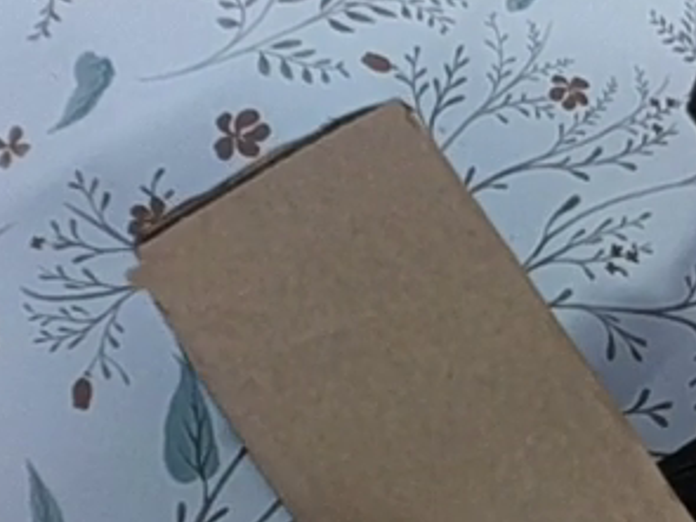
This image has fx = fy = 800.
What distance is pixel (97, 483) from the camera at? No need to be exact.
around 19 cm
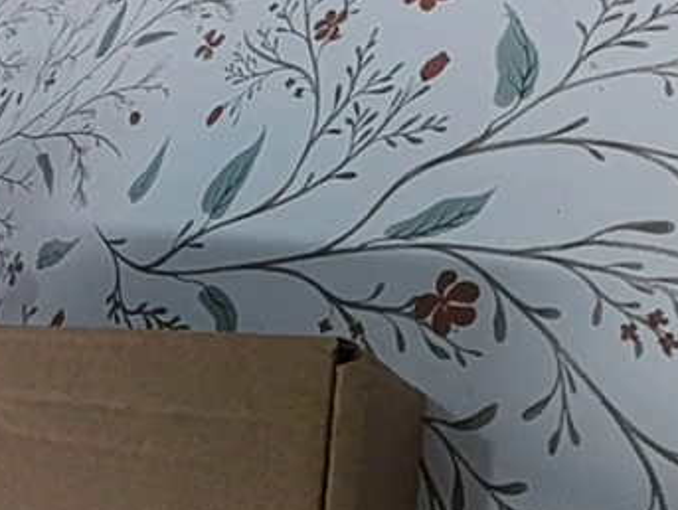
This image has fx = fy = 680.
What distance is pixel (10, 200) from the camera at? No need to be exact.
around 31 cm
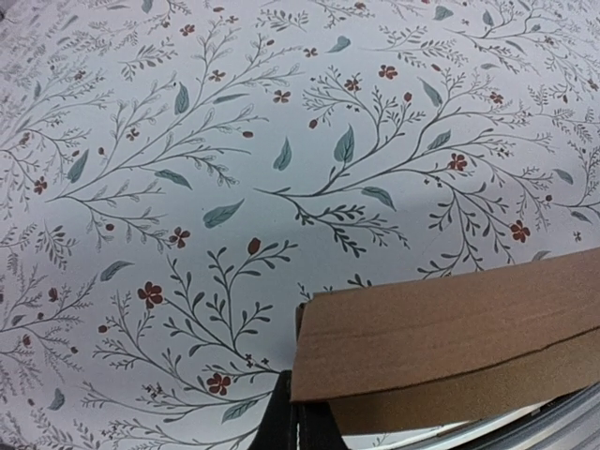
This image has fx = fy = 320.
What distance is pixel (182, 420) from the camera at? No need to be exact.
around 18 cm
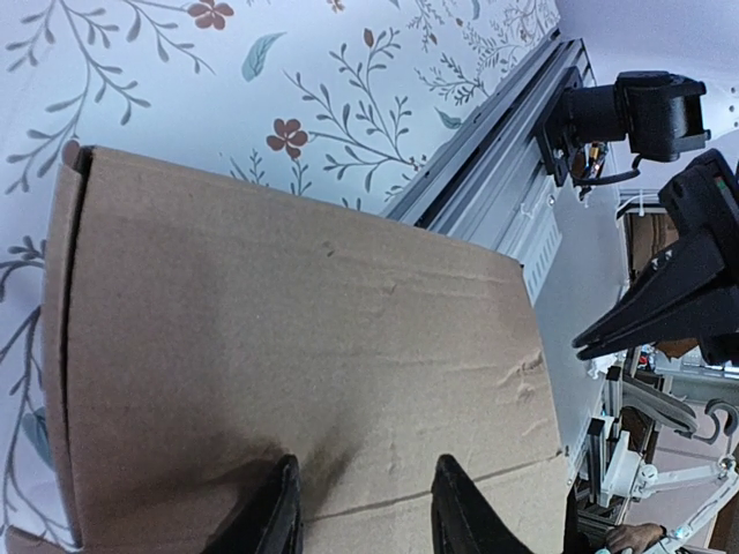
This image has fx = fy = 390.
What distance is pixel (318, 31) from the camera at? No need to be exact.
around 16 cm
